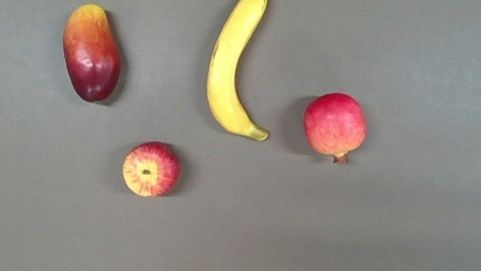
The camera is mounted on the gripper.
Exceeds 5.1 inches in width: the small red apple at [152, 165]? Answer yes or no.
no
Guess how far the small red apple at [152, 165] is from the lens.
22.4 inches
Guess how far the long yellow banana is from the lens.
23.0 inches
